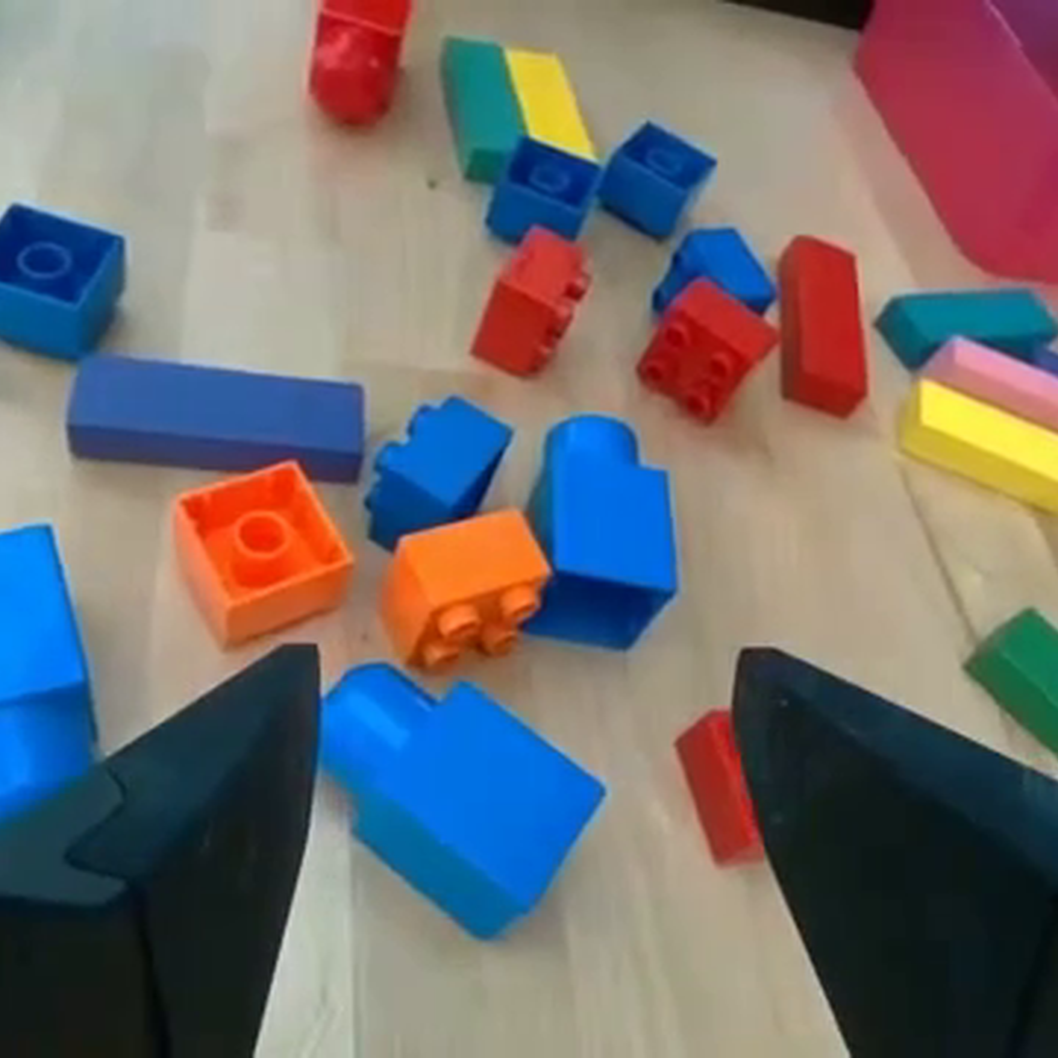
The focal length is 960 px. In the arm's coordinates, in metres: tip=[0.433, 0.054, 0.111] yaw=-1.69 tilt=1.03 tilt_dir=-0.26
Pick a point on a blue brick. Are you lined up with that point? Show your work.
Blue brick: at (462, 792)
Going straight down, the gripper lands at: (371, 961)
Offset right in the picture ≈ 0.012 m
Offset up in the picture ≈ 0.026 m
Picture right, in the arm's axes = (cos(yaw), sin(yaw)) = (cos(-1.69), sin(-1.69)) = (-0.119, -0.993)
Picture up, in the arm's axes = (-sin(yaw), cos(yaw)) = (0.993, -0.119)
Move = offset right × picture right + offset up × picture up = 0.012 × (-0.119, -0.993) + 0.026 × (0.993, -0.119) = (0.024, -0.015) m
Goal = tip + move = (0.433, 0.054) + (0.024, -0.015) = (0.457, 0.039) m
Length of the move = √(0.024² + (-0.015)²) = 0.028 m
Lined up (within 0.02 m)? 0.028 ≥ 0.02, so no
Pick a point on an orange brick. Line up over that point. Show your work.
Orange brick: at (465, 583)
Going straight down, the gripper lands at: (371, 961)
Offset right in the picture ≈ 0.012 m
Offset up in the picture ≈ 0.073 m
Picture right, in the arm's axes = (cos(yaw), sin(yaw)) = (cos(-1.69), sin(-1.69)) = (-0.119, -0.993)
Picture up, in the arm's axes = (-sin(yaw), cos(yaw)) = (0.993, -0.119)
Move = offset right × picture right + offset up × picture up = 0.012 × (-0.119, -0.993) + 0.073 × (0.993, -0.119) = (0.071, -0.021) m
Goal = tip + move = (0.433, 0.054) + (0.071, -0.021) = (0.504, 0.033) m
Length of the move = √(0.071² + (-0.021)²) = 0.074 m
Lined up before the move (within 0.02 m)? 0.074 ≥ 0.02, so no
